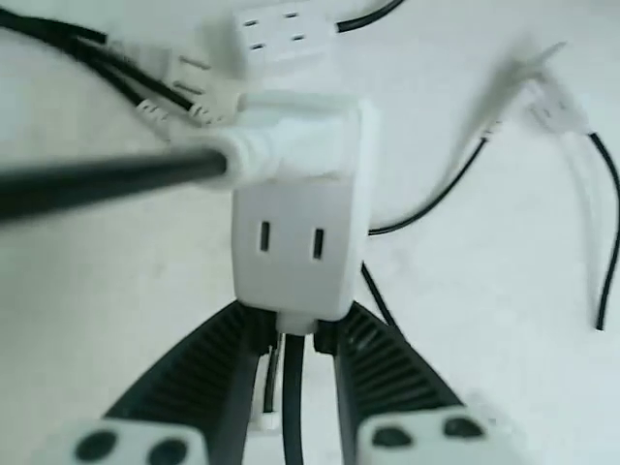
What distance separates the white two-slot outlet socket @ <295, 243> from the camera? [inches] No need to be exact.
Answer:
4 inches
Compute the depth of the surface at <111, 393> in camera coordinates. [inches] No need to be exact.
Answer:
8 inches
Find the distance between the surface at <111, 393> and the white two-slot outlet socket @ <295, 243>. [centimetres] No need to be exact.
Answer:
16 centimetres
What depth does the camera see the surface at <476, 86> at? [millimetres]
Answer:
254 millimetres
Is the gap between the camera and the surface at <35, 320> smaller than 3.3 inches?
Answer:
nope
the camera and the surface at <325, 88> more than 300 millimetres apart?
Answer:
nope
